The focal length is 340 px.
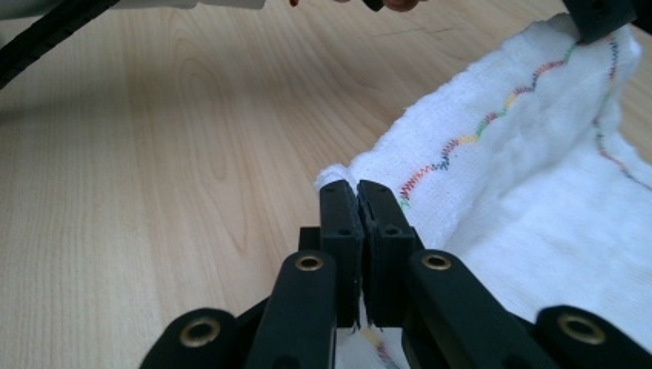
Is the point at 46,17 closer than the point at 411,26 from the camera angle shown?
Yes

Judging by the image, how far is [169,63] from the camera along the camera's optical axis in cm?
25.4

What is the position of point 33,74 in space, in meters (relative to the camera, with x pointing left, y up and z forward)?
(0.205, 0.077, 0.233)

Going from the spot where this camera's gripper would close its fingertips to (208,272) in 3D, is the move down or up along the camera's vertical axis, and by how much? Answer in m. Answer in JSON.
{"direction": "down", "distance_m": 0.036}

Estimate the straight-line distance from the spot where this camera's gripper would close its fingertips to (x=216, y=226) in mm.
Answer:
93

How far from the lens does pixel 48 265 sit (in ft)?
0.51

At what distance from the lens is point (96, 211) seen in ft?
0.57

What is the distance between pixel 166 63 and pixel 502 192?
0.25 meters

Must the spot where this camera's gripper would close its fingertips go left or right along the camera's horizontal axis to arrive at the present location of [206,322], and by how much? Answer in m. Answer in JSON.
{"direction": "left", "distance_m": 0.029}

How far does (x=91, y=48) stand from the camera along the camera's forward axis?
0.26m

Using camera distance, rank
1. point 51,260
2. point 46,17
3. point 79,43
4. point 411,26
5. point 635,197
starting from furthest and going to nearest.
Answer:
1. point 411,26
2. point 79,43
3. point 635,197
4. point 46,17
5. point 51,260

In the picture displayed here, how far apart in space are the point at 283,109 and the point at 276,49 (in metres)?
0.07

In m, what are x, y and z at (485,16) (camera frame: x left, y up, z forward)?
(-0.169, 0.178, 0.351)

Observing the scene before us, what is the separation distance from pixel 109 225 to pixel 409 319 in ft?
0.53

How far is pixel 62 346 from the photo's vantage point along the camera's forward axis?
0.14 m

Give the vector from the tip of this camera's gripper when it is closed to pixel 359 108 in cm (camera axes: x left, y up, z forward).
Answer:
(-1.6, 6.2, 13.1)

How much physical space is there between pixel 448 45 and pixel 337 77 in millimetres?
122

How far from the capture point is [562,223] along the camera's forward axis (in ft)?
0.65

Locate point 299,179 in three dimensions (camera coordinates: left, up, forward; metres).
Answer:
(0.016, 0.003, 0.200)

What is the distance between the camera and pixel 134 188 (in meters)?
0.18

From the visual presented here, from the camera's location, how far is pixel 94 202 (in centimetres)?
17.8

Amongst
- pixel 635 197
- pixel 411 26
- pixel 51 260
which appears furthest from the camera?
pixel 411 26

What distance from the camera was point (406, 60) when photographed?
0.29 metres

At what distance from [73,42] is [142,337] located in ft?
0.80

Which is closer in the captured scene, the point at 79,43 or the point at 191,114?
the point at 191,114

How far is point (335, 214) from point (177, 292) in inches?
4.24
